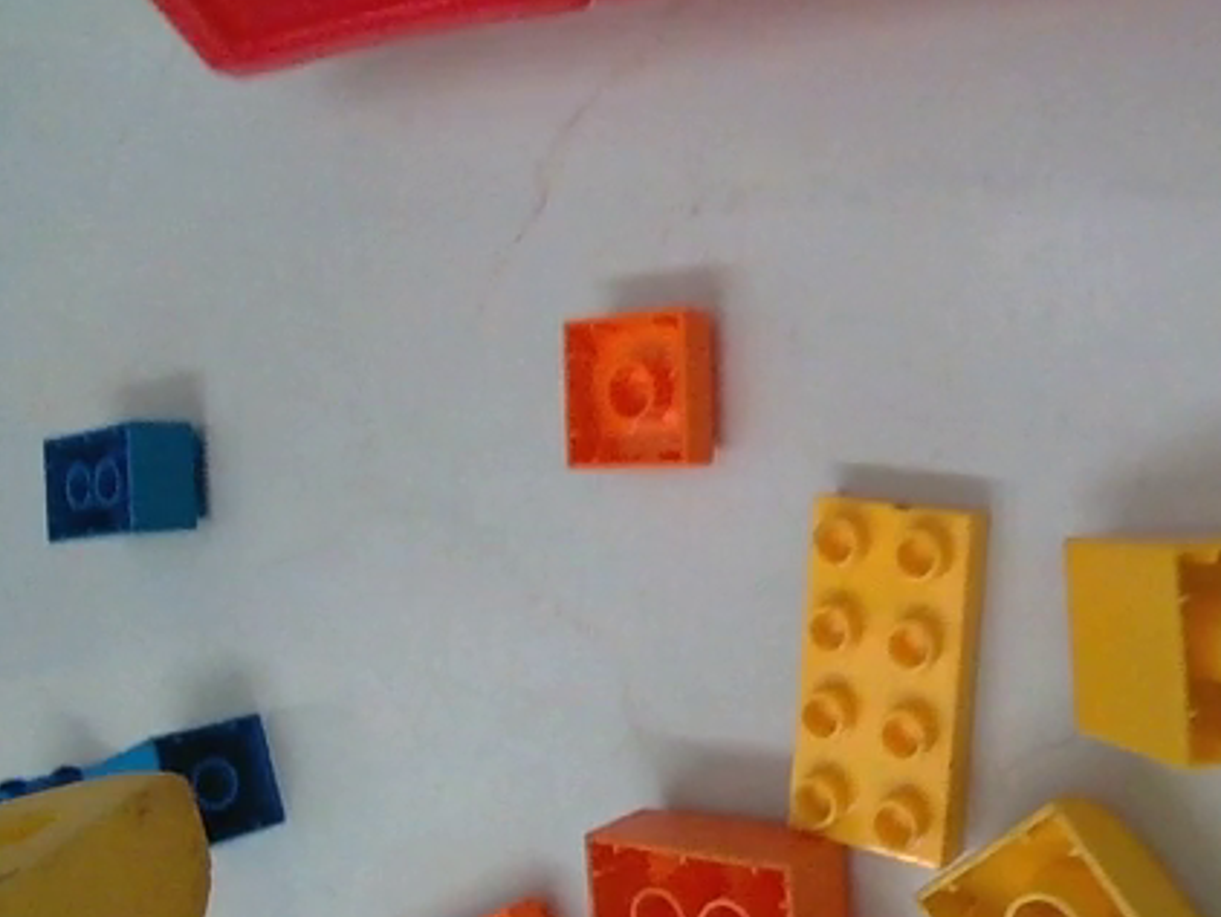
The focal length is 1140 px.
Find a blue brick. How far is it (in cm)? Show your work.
Location: (128, 478)
Opposite edges: (120, 426), (129, 530)
Apparent size = sqrt((129 - 120)**2 + (530 - 426)**2) = 104 px
Real size ~ 3.0 cm
Depth = focal length * real size / apparent size = 1140 * 3.0 / 104 = 32.9 cm
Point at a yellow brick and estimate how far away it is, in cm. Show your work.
Location: (892, 571)
Opposite edges: (875, 847), (899, 507)
Apparent size = sqrt((899 - 875)**2 + (847 - 507)**2) = 341 px
Real size ~ 6.0 cm
Depth = focal length * real size / apparent size = 1140 * 6.0 / 341 = 20.1 cm
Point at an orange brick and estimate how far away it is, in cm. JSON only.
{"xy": [719, 912], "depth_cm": 21.0}
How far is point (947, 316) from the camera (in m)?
0.208
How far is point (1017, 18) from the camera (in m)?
0.201
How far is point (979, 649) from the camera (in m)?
0.204
